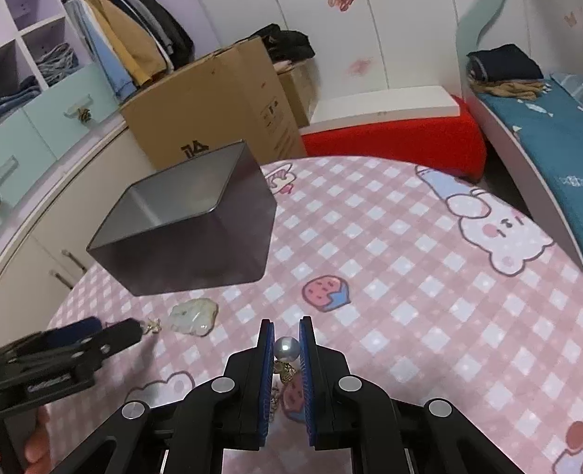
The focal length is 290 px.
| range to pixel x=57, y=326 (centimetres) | 26.0 |
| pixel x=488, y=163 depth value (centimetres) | 119.9 |
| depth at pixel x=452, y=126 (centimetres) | 96.0 |
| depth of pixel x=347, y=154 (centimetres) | 117.2 |
